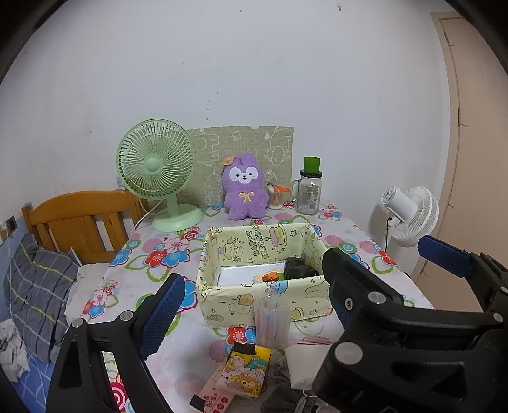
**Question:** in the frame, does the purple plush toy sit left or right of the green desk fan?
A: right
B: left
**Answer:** A

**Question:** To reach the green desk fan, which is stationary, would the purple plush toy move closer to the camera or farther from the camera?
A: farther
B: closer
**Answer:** B

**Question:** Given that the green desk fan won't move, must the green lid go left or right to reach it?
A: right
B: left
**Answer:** B

